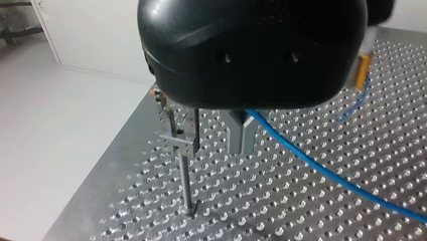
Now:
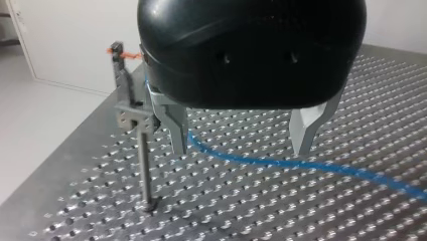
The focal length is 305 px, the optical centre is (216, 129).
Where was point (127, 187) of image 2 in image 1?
[168, 192]
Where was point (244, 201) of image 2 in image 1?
[276, 203]
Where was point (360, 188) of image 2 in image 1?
[387, 187]
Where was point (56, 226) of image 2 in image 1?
[112, 231]
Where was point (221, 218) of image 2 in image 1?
[256, 220]
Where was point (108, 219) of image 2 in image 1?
[155, 223]
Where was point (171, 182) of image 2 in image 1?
[207, 187]
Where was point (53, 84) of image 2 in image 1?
[78, 70]
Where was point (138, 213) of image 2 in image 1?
[181, 217]
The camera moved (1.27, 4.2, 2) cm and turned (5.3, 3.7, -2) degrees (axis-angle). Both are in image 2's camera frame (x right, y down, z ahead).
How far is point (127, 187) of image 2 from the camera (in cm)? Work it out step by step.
Match in image 1: (168, 192)
Lens distortion: small
Corrected for the turn = (168, 192) rotated by (-5.3, -3.7, 2) degrees = (143, 221)
Parallax in y = 221 - 187 = 34 px
Pixels from centre = 221 - 129 = 92 px
Depth = (focal length * move down - pixels from centre * move ahead) / parallax = (305 * 4.2 - 92 * 2) / 34 = (1281 - 184) / 34 = 1097 / 34 = 32.3 cm
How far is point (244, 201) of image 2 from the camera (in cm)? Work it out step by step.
Match in image 1: (276, 203)
Lens distortion: small
Corrected for the turn = (276, 203) rotated by (-5.3, -3.7, 2) degrees = (254, 234)
Parallax in y = 234 - 201 = 33 px
Pixels from centre = 234 - 129 = 105 px
Depth = (focal length * move down - pixels from centre * move ahead) / parallax = (305 * 4.2 - 105 * 2) / 33 = (1281 - 210) / 33 = 1071 / 33 = 32.5 cm
